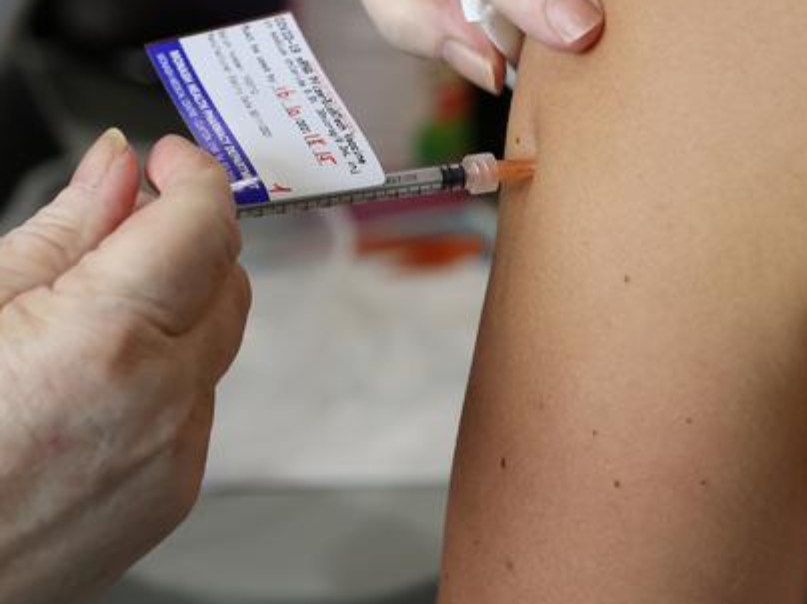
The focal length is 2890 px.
distance camera pixel [799, 457]
=> 69.3 cm
Give me the depth of the syringe near [411, 185].
=> 74.5 cm
Report the depth value at pixel [685, 413].
=> 69.2 cm
I'd like the distance from the camera to pixel [239, 415].
=> 100.7 cm
Report the depth value at pixel [383, 493].
=> 97.1 cm
